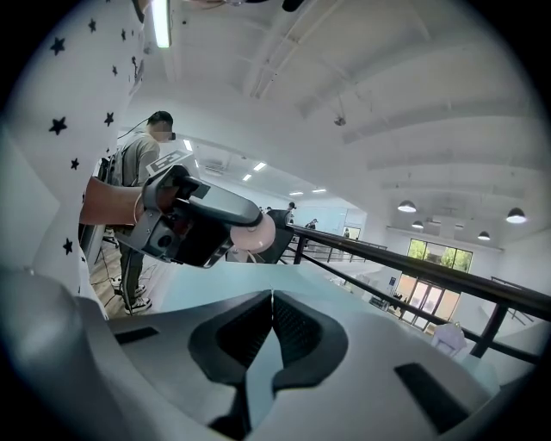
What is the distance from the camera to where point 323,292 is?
0.57m

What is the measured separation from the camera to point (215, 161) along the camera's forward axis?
544.1 centimetres

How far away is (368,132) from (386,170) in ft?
5.60

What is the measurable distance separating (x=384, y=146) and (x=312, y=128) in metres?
2.04

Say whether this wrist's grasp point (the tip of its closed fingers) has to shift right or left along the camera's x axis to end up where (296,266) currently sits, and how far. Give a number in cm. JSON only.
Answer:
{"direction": "right", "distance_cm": 15.2}

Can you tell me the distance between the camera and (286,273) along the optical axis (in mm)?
723

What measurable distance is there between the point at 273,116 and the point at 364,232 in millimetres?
4926

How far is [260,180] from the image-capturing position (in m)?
5.92

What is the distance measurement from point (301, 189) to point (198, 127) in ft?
15.93

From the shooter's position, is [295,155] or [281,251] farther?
[295,155]

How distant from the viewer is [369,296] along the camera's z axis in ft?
17.75

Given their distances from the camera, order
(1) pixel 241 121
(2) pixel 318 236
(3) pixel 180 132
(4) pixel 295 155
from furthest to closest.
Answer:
(4) pixel 295 155, (1) pixel 241 121, (3) pixel 180 132, (2) pixel 318 236

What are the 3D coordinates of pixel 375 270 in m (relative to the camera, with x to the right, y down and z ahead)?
(4.605, 2.117, 4.949)

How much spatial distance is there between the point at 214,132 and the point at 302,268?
256.3cm

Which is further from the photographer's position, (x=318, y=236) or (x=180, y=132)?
(x=180, y=132)

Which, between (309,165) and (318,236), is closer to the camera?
(318,236)

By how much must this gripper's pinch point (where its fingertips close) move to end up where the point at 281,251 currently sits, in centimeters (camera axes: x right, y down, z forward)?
(5.1, 17.8, 95.4)

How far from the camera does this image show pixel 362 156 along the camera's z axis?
131.50 inches

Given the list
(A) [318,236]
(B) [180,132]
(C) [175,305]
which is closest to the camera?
(C) [175,305]

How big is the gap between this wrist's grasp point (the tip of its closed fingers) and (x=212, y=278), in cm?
48.3

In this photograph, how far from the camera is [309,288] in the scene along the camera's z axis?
1.929 ft

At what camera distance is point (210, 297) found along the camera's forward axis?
370mm

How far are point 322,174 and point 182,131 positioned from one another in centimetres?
315.9

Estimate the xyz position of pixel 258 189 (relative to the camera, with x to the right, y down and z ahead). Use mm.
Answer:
(-837, -1675, 6230)

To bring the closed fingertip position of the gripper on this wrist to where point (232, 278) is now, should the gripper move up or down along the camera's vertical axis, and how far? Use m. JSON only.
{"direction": "down", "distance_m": 0.185}

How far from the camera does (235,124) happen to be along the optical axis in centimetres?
202.2

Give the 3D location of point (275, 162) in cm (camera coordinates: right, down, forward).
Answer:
(0.3, -127.6, 253.7)
